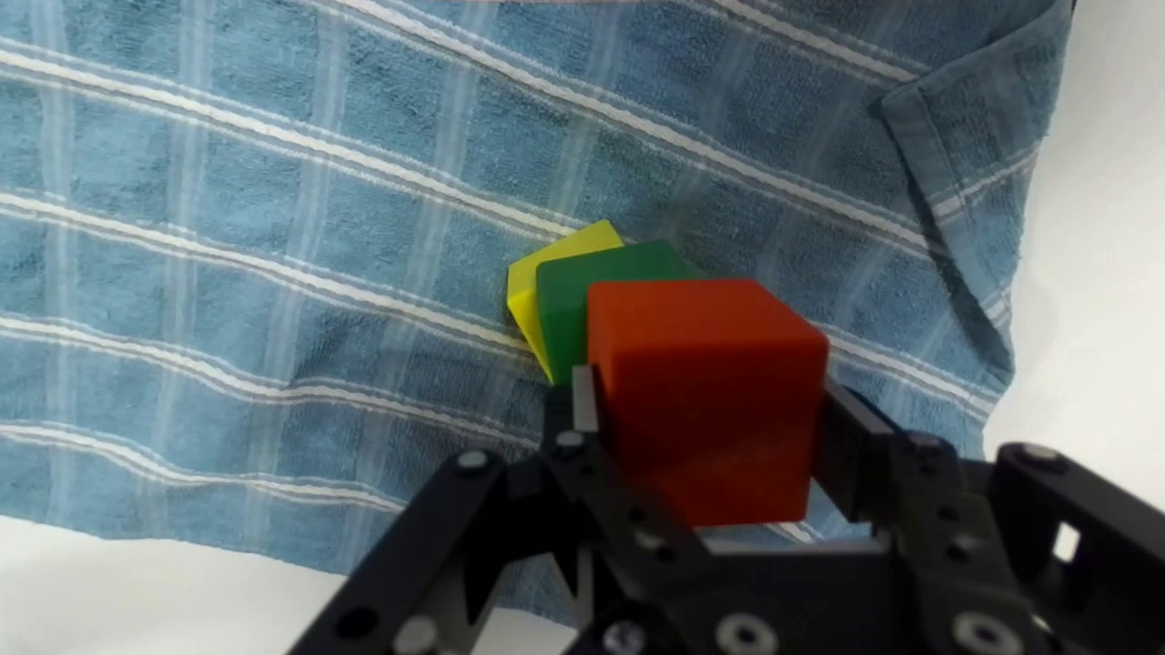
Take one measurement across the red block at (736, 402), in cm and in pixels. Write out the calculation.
Physical size ≈ 5.0 cm
Edge pixels: (603, 402), (820, 402)
Size in the image = 820 − 603 = 217 px
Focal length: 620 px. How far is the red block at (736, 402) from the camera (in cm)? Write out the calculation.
Distance from the camera = focal length × physical size / size in the image = 620 × 5.0 / 217 = 14.3 cm
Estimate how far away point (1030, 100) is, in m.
0.244
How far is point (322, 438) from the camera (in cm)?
31.0
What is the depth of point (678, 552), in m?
0.086
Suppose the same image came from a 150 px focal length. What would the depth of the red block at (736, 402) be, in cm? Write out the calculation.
Distance from the camera = focal length × physical size / size in the image = 150 × 5.0 / 217 = 3.5 cm
